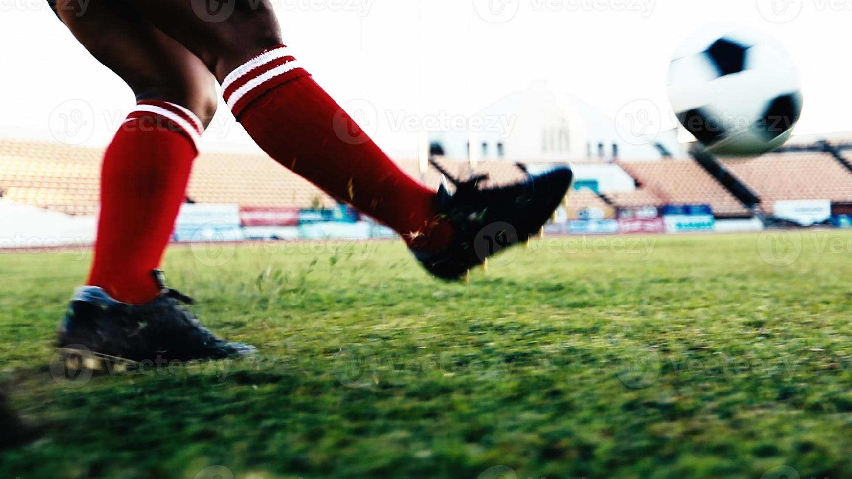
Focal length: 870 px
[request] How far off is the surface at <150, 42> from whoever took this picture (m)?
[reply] approx. 1.086 meters
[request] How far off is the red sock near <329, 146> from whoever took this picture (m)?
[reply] approx. 0.998 meters
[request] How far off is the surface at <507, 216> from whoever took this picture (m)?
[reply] approx. 1.061 meters
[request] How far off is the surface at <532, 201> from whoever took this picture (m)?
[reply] approx. 1.065 meters
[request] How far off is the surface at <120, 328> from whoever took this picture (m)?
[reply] approx. 0.996 meters
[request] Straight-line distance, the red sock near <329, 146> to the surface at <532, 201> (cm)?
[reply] approx. 25.8 centimeters
